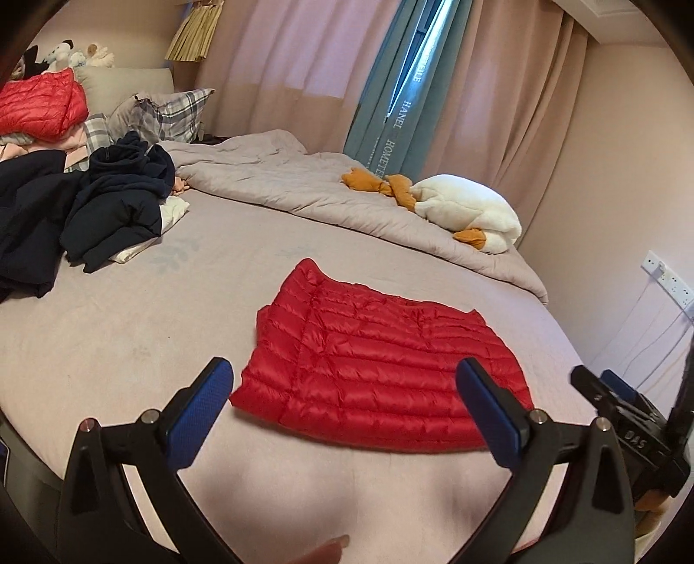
> How far into the scene is point (380, 367), counting from the camera (m)? Tell me briefly.
0.300 m, roughly.
> What's the depth of point (289, 183) in this frame (m)? Tell me briefly.
Around 0.841 m.
> I want to know how far point (481, 192) is from the camera. (Unit: m) Tell me briefly.
Around 0.884 m.
> Compare the depth of point (317, 507) and point (227, 152); which is closer to the camera? Tell me briefly.
Should be point (317, 507).
